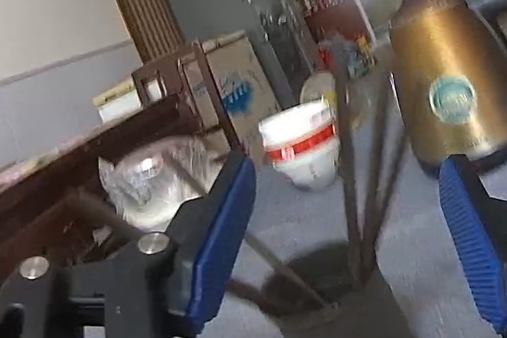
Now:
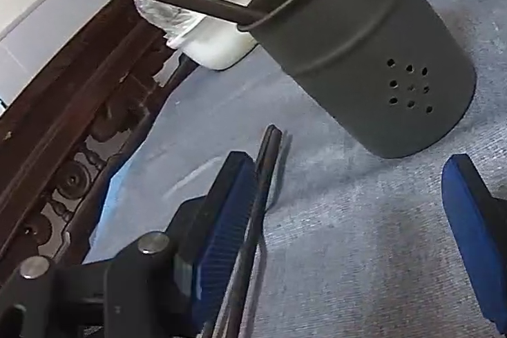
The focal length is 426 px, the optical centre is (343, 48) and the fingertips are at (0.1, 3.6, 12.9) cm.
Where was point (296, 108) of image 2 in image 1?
[260, 337]
